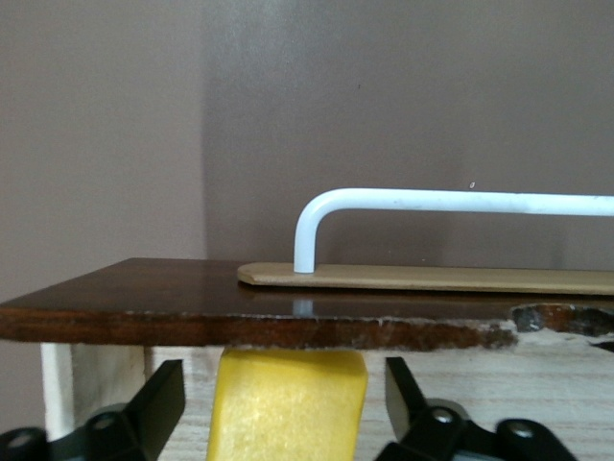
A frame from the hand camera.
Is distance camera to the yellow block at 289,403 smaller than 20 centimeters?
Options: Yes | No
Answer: Yes
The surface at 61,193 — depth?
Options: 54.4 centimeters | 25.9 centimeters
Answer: 25.9 centimeters
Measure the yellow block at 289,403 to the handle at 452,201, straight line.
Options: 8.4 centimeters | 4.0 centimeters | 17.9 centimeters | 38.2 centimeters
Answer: 8.4 centimeters
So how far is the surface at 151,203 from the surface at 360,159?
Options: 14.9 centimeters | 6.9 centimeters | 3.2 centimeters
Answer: 14.9 centimeters
